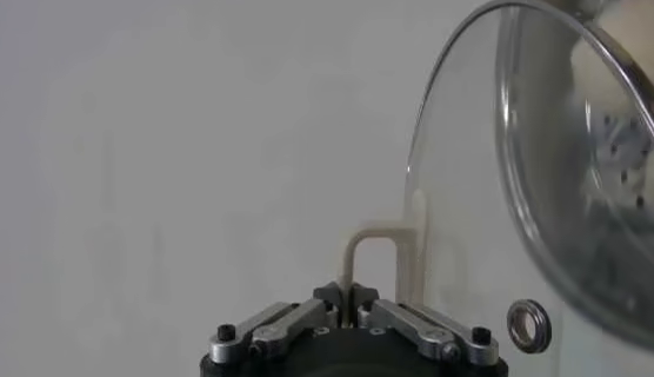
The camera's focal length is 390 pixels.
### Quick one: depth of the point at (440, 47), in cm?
It's roughly 54.7 cm from the lens.

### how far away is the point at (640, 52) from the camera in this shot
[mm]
It's roughly 226 mm from the lens.

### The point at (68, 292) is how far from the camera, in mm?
Close to 561 mm.

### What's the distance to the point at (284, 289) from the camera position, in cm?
Approximately 57.0 cm.

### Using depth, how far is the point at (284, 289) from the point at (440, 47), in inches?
Straight line: 16.2 in.

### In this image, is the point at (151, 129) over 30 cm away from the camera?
yes

